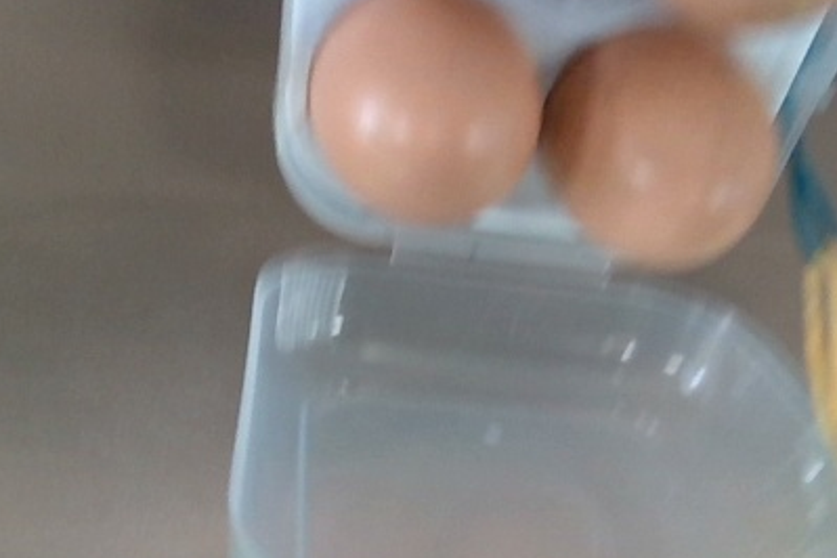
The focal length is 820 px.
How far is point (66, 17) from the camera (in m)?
0.17
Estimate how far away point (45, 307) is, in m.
0.22
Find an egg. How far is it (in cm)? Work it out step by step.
Position in the image: (422, 78)
Edge pixels: (309, 104), (542, 104)
Size in pixels = 542 - 309 = 233 px
Physical size ~ 4.2 cm
Depth = focal length * physical size / size in pixels = 820 * 4.2 / 233 = 14.8 cm
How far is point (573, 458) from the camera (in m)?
0.23
